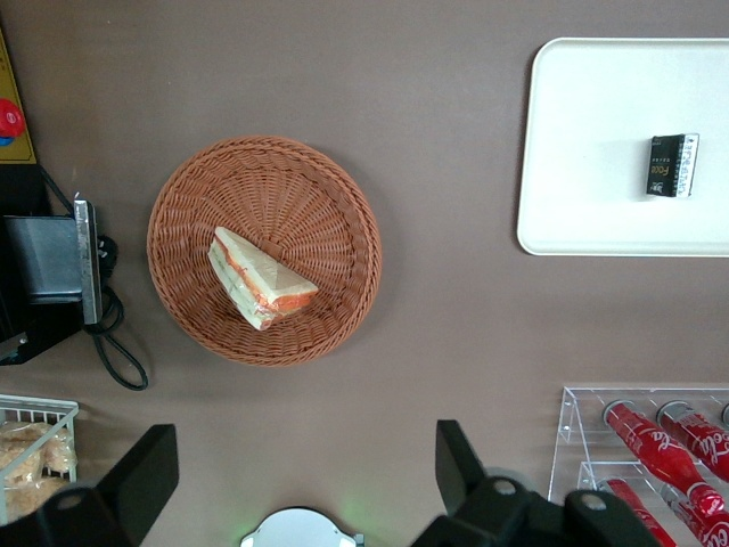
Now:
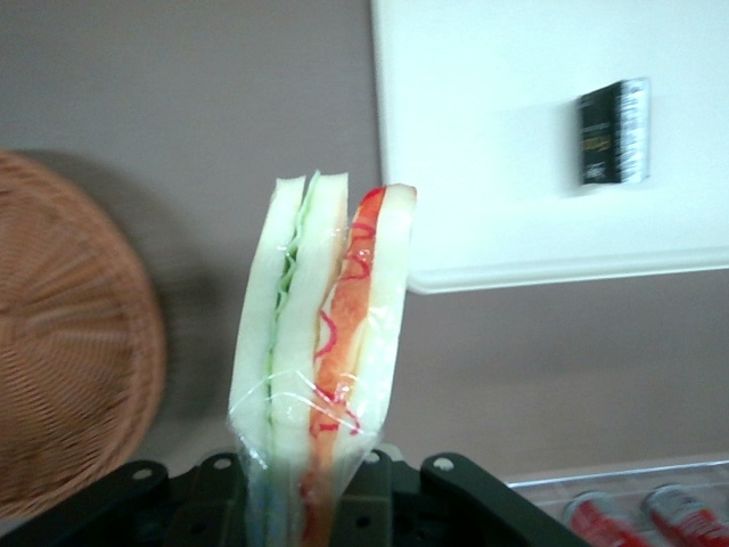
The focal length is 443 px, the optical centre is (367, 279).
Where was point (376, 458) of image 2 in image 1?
on the gripper
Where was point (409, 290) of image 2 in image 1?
[524, 251]
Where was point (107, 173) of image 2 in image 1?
[349, 162]
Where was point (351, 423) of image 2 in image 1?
moved
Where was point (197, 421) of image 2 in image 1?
[378, 323]
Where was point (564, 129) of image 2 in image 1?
[639, 157]
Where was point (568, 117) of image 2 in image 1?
[643, 150]
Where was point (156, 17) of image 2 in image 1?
[394, 69]
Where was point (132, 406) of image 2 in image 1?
[354, 306]
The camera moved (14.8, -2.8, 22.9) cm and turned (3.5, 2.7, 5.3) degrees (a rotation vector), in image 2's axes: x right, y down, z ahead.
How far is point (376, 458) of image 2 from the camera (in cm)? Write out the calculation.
In image 1: it moves with the camera, so can't triangulate
Depth ~ 11.6 cm
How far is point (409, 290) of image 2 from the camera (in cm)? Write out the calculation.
In image 1: (524, 251)
Lens distortion: small
With the camera's turn undone = (524, 251) rotated by (-3.5, -2.7, -5.3) degrees = (499, 265)
Disparity in x = 499 - 409 = 90 px
Pixels from centre = 499 - 367 = 132 px
Depth = (focal length * move right - pixels from centre * move ahead) / disparity = (443 * 14.8 - 132 * 22.9) / 90 = (6556.4 - 3022.8) / 90 = 3533.6 / 90 = 39.3 cm
